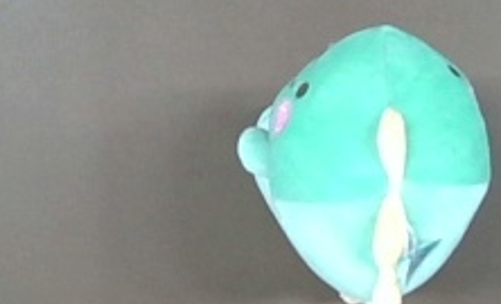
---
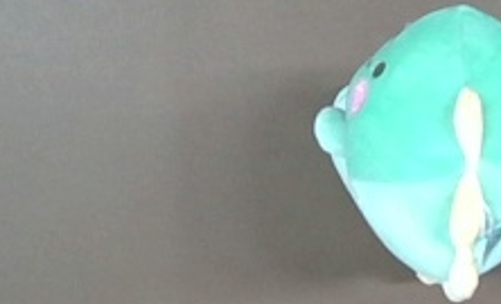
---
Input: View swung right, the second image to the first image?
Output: yes
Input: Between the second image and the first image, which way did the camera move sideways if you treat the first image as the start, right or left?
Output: left
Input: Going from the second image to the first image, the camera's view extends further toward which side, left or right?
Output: right
